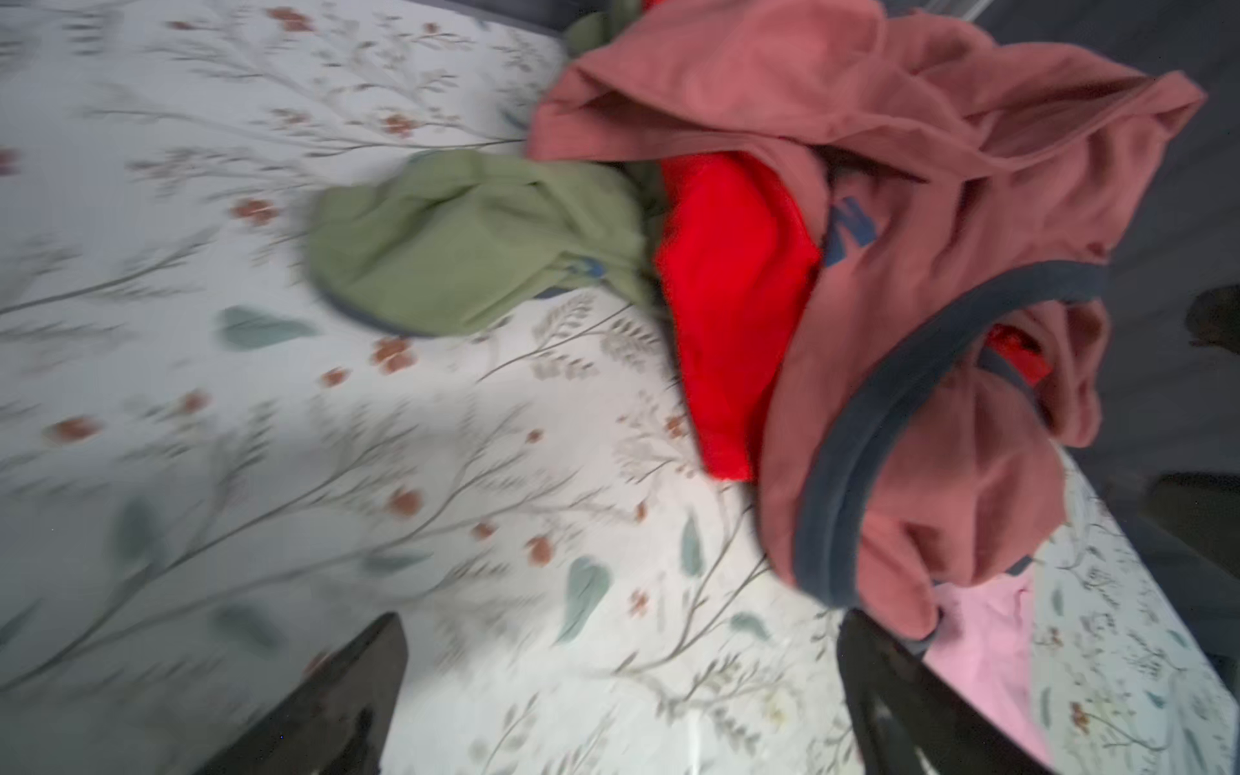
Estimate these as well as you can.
If someone looks at this photo as it is, which side, left or right, should they search for the cloth at (433, 248)?
left
Looking at a transparency of this image from the side where it reads correctly, is the cloth at (433, 248) to the right or left?
left
